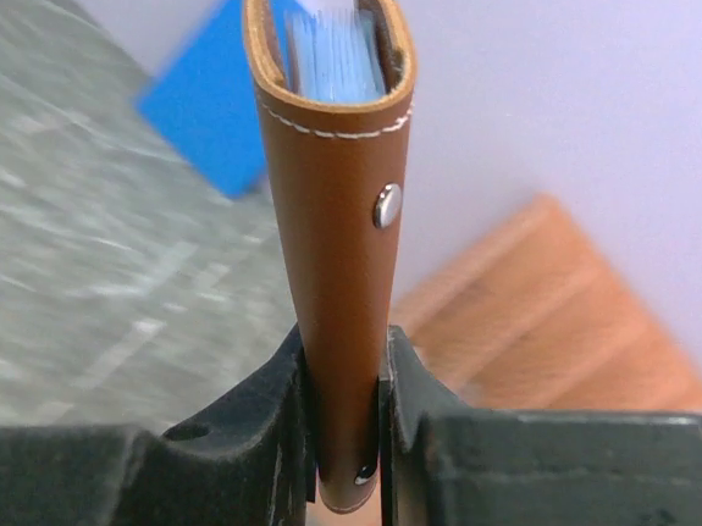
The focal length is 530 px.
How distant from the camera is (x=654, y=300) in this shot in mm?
622

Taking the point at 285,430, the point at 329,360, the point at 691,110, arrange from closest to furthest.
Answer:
the point at 285,430 → the point at 329,360 → the point at 691,110

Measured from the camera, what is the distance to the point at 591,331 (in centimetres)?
63.1

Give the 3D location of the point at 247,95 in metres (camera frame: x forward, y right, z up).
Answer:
(0.628, -0.121, 0.196)

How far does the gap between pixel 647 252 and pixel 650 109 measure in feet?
0.539

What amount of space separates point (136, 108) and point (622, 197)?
0.588 m

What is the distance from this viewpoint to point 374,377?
10.9cm

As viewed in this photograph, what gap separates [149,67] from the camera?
70.4cm

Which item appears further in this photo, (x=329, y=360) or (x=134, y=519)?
(x=329, y=360)

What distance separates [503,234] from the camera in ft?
2.102

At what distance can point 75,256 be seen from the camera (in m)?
0.493

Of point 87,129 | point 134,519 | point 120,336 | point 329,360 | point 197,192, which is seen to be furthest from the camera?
point 197,192

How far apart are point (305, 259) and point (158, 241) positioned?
521 millimetres

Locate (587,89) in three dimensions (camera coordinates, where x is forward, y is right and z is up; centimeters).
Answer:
(55.3, 25.3, 18.5)

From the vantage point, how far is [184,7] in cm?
65.6

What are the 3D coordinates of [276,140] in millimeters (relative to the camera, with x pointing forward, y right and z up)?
(75, -10, 17)

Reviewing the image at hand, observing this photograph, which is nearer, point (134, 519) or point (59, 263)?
point (134, 519)

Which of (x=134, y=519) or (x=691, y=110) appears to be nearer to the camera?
(x=134, y=519)

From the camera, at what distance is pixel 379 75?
0.079m

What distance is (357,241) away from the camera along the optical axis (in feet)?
0.270

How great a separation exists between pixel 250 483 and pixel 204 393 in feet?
1.512

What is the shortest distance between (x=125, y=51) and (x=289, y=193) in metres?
0.744

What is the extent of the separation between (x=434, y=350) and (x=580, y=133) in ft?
1.057
